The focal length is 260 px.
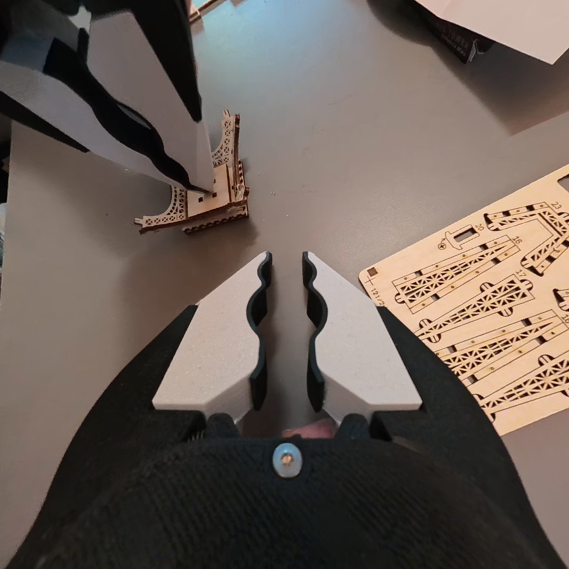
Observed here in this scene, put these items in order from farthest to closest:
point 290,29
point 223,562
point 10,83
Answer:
1. point 290,29
2. point 10,83
3. point 223,562

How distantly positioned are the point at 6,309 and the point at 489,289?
338 mm

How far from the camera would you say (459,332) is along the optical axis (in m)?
0.126

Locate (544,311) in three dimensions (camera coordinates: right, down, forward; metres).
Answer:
(0.120, 0.012, 0.119)

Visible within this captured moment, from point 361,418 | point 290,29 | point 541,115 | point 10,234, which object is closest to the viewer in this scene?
point 361,418

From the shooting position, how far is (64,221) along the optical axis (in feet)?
0.747

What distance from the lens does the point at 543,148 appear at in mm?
138

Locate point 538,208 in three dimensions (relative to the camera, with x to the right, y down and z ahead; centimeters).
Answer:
(13.0, -3.9, 13.0)

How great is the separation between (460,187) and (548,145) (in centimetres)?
4.8

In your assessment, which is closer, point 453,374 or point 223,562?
point 223,562

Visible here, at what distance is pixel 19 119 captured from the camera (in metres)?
0.108

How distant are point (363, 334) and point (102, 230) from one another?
22.3cm

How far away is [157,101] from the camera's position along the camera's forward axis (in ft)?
0.345

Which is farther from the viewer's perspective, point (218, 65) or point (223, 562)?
point (218, 65)

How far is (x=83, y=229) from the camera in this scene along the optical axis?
21.9cm

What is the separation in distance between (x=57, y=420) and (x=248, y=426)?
0.438 ft

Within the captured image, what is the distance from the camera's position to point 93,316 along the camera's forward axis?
0.627ft

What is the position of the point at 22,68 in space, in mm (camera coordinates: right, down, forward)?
(-90, -75, 90)

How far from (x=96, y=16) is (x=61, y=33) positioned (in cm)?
3.6

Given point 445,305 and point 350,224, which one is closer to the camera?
point 445,305

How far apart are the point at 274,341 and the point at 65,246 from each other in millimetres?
199

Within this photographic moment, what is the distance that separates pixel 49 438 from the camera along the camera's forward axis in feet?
0.567

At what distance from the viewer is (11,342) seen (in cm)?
20.4
